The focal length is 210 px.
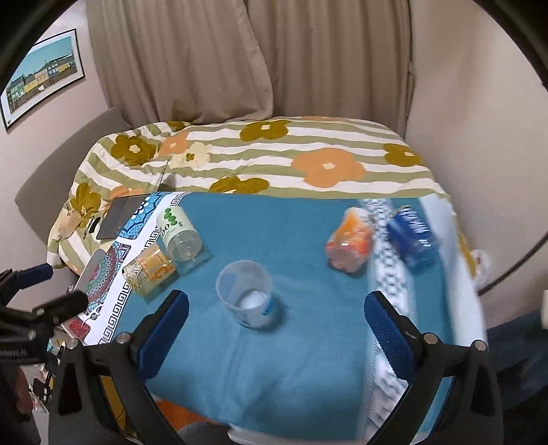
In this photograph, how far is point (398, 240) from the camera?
28.8 centimetres

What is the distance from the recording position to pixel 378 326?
0.298 ft

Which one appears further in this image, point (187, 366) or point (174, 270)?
point (174, 270)

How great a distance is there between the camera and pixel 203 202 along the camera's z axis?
43.9 cm

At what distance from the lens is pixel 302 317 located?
0.26 meters

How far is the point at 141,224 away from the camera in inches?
16.43

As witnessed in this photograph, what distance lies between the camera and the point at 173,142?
3.680 feet

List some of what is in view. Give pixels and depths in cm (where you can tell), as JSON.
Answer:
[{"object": "round table", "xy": [308, 359], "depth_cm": 22.5}, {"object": "blue packet", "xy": [412, 238], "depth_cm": 26.1}, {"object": "clear plastic cup", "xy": [246, 295]}, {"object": "orange packet", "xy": [349, 243], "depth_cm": 26.4}, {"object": "flowered blanket", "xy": [260, 157], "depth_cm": 87.4}]

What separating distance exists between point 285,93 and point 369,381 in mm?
1472

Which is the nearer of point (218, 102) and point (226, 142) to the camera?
point (226, 142)

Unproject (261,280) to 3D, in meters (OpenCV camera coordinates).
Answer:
(-0.015, 0.054, 0.242)

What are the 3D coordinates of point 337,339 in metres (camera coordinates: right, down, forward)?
(0.081, 0.135, 0.238)

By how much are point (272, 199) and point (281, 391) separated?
0.34 m

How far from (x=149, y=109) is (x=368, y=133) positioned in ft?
5.00

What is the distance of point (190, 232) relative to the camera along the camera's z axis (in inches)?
12.35

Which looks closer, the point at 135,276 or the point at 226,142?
the point at 135,276

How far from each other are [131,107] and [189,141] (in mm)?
756

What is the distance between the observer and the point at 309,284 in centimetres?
29.4
